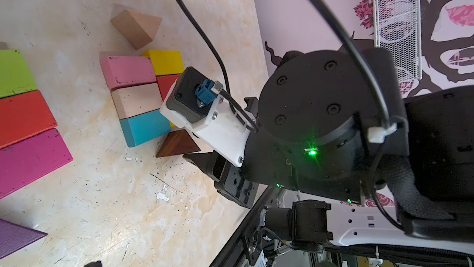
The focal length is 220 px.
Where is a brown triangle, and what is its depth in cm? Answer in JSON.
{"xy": [178, 145], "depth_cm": 28.5}
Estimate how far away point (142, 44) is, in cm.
27.3
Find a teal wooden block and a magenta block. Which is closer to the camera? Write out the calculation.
Teal wooden block: at (148, 125), depth ≈ 26.2 cm
Magenta block: at (8, 168), depth ≈ 15.6 cm
Depths: 15.6 < 26.2
Closer to the camera: magenta block
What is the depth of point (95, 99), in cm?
22.8
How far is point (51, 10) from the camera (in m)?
0.20
